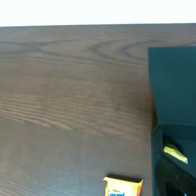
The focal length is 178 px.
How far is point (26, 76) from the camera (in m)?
0.54
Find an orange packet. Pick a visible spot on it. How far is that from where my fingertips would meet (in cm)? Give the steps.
Where the fingertips would meet: pixel (70, 160), depth ≈ 9.5 cm
Orange packet: pixel (121, 186), depth ≈ 33.9 cm
Ahead = object depth - fingertip depth = 33.9 - 9.5 = 24.4 cm
Right of the fingertips ≈ 9.5 cm
Down from the fingertips ≈ 13.6 cm
Distance = √(ahead² + right² + down²) = √(24.4² + 9.5² + 13.6²) = 29.5 cm
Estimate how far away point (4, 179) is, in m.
0.42
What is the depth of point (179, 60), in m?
0.45
